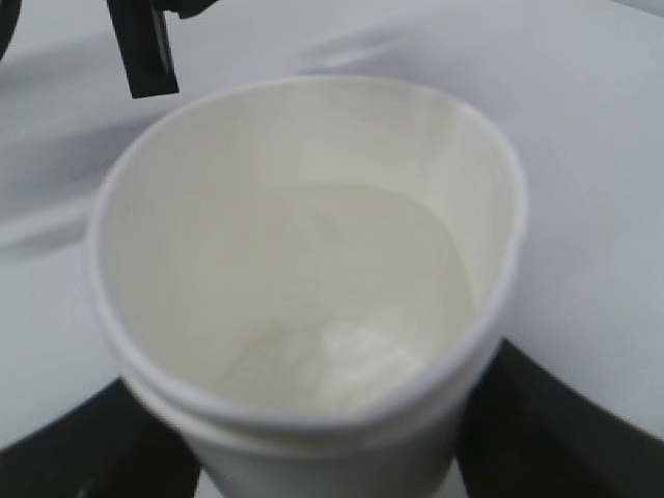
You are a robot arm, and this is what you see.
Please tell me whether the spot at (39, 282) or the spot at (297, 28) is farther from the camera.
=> The spot at (297, 28).
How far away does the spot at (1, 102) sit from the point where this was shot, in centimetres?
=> ~32.9 cm.
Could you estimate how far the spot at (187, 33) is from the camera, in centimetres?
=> ~39.3 cm.
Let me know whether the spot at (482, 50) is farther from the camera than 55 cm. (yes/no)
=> No.
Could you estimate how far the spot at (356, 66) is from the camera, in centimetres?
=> ~33.2 cm.
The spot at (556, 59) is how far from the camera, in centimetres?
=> ~31.6 cm.
